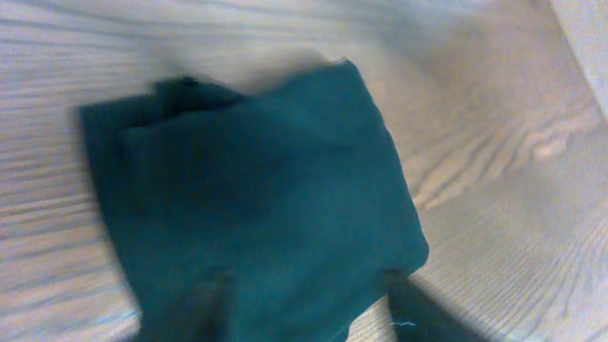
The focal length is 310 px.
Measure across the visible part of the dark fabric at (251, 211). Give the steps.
True size ≈ 24.5 cm
Edge pixels: (117, 252), (400, 166)
Size in pixels = √((400 - 117)² + (252 - 166)²) = 296 px
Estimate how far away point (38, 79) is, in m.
0.198
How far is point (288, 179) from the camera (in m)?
0.240
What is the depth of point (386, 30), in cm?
35.9
